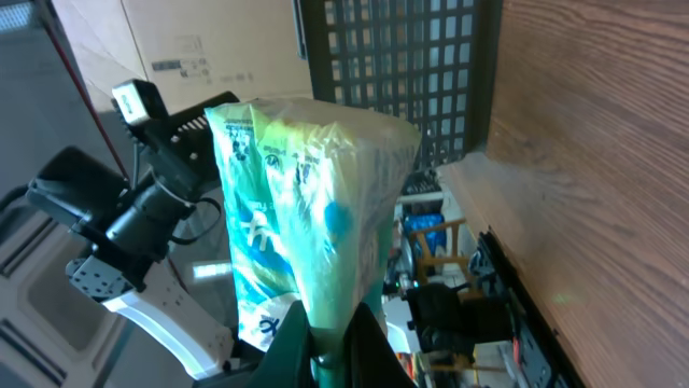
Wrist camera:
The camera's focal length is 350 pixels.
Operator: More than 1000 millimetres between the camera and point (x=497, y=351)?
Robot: no
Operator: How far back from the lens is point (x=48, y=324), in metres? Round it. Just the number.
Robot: 2.24
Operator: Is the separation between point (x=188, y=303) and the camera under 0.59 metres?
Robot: yes
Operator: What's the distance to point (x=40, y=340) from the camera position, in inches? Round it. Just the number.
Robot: 86
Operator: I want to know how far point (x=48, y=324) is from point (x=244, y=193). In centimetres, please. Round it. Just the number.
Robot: 297
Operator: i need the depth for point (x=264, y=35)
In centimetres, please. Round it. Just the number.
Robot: 78
